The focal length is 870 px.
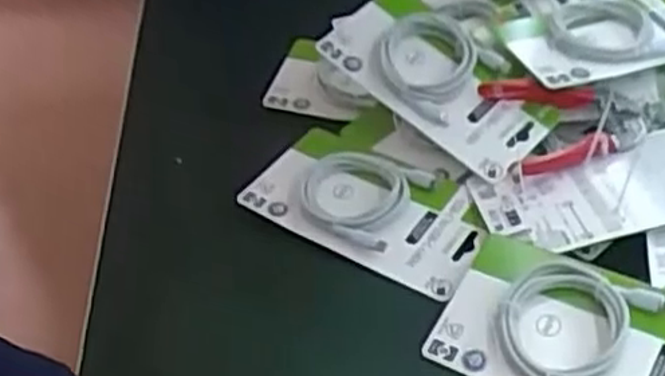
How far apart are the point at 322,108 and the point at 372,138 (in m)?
0.087

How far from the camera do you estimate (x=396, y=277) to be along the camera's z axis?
1.923 ft

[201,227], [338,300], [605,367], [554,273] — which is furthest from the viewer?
[201,227]

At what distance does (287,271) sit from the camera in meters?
0.641

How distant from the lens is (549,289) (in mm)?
530

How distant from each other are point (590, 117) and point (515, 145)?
0.067 metres

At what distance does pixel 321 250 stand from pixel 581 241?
0.179 m

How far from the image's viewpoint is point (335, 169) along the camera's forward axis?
659 mm

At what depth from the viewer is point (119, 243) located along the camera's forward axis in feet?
2.329

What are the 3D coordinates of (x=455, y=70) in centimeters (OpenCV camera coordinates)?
(9.4, -9.0, 66.4)

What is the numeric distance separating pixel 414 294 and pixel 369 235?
0.180 ft

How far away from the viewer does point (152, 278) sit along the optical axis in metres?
0.706

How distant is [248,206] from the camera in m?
0.643

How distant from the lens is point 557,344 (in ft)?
1.672

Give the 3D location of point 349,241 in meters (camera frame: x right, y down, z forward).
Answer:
(0.012, 0.037, 0.606)

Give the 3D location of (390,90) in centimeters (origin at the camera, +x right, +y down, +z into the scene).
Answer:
(4.4, -7.4, 65.8)

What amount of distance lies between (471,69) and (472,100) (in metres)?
0.025

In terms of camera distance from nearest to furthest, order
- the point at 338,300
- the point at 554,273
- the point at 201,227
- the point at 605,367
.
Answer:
the point at 605,367, the point at 554,273, the point at 338,300, the point at 201,227

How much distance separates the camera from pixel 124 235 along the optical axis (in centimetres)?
70.6

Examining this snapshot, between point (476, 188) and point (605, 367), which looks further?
point (476, 188)

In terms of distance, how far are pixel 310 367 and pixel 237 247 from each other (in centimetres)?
10.6

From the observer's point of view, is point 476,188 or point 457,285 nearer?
point 457,285

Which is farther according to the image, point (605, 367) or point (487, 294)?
point (487, 294)
